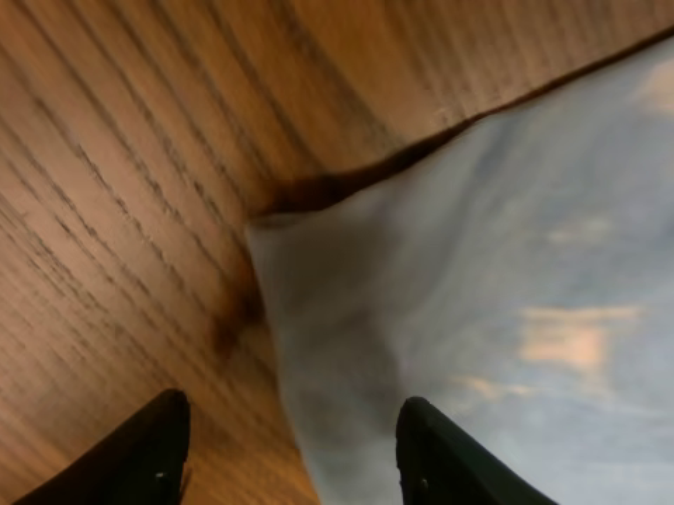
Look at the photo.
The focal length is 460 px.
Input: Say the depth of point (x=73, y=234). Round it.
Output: Point (x=73, y=234) is at a depth of 9 cm.
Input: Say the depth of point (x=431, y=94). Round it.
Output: Point (x=431, y=94) is at a depth of 9 cm.
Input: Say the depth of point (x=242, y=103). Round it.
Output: Point (x=242, y=103) is at a depth of 8 cm.
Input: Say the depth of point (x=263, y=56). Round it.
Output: Point (x=263, y=56) is at a depth of 8 cm.
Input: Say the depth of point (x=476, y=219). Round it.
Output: Point (x=476, y=219) is at a depth of 10 cm.
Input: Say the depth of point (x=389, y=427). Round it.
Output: Point (x=389, y=427) is at a depth of 12 cm.
